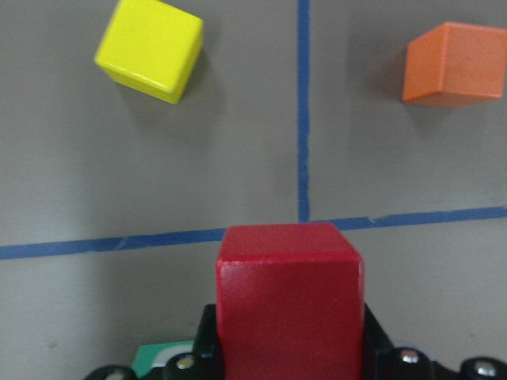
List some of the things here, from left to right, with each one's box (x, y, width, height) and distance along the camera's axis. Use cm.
yellow cube: [95, 0, 108, 104]; 21.8 cm
orange cube: [402, 22, 105, 86]; 24.8 cm

